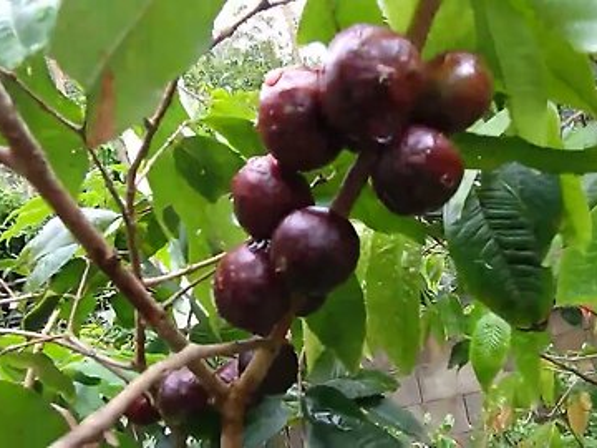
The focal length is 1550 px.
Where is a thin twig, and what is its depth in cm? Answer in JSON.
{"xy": [130, 213], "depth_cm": 40.1}
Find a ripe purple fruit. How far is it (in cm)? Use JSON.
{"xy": [370, 83], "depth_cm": 34.0}
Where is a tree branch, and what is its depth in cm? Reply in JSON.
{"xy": [183, 271], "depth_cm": 43.9}
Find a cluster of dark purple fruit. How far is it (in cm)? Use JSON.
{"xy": [312, 138], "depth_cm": 35.6}
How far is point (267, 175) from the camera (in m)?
0.37
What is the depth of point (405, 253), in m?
0.46
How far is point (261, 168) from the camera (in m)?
0.37
